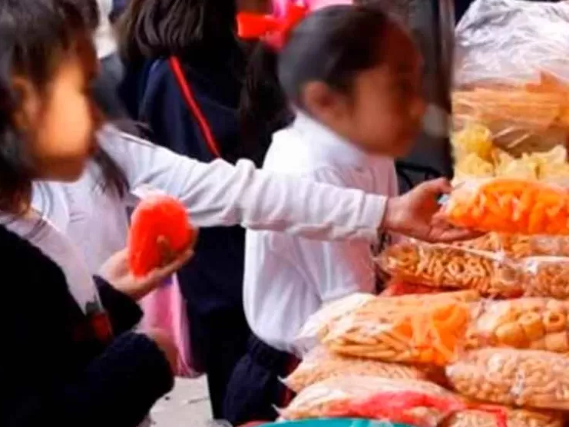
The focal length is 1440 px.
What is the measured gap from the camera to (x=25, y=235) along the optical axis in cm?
155

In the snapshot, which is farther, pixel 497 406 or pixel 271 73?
pixel 271 73

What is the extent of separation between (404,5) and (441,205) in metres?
0.88

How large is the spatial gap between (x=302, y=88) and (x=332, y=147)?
112mm

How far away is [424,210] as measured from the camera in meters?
2.13

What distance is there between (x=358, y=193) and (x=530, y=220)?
259 millimetres

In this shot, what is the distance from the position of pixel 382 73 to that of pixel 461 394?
593mm

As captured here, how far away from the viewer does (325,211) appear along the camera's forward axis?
2120mm

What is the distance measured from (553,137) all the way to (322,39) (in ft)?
2.90

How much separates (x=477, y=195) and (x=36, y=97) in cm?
78

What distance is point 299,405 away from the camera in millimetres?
1629

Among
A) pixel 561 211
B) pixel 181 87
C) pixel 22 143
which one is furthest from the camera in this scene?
pixel 181 87

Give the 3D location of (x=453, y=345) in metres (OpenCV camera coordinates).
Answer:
(0.20, 0.16, 1.73)

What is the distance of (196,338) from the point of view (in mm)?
2762

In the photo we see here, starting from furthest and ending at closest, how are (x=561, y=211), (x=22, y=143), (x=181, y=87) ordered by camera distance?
1. (x=181, y=87)
2. (x=561, y=211)
3. (x=22, y=143)

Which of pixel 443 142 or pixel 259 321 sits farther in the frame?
pixel 443 142

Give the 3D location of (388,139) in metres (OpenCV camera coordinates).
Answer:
(0.15, -0.11, 2.11)

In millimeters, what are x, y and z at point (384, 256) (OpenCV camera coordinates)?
(147, 64, 2114)

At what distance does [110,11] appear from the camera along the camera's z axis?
10.5 feet

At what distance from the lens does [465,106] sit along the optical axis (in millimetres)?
2855

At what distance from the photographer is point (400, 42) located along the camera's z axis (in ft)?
7.07

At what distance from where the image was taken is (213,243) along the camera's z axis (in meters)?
2.68
